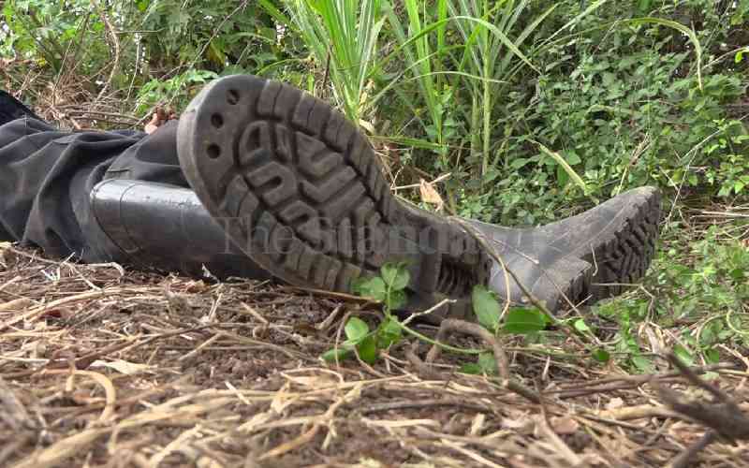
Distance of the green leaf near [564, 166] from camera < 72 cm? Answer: no
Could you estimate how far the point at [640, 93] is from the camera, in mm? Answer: Depth: 1446 mm.
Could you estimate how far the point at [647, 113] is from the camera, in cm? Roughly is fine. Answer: It's 144 cm away.
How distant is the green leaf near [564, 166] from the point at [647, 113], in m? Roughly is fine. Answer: It comes to 0.13 m.
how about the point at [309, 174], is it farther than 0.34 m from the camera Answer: yes
